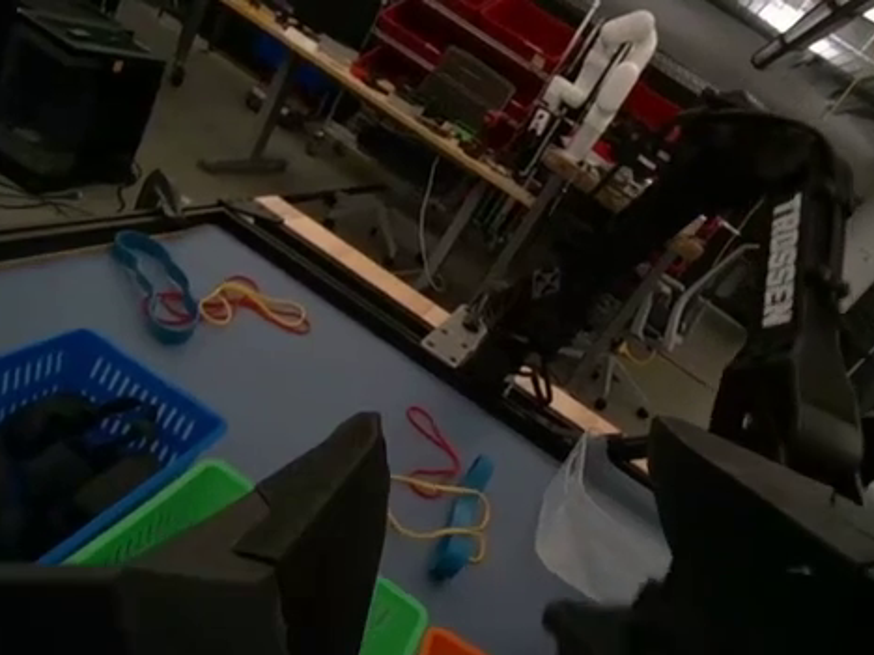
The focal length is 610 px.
If you covered the left half of this photo with your hand, would most of the blue basket @ (73, 362) still be visible?
Answer:
no
If the green basket @ (210, 486) were nudged toward the picture's centre line, which way would it travel, right or left?
Answer:
right
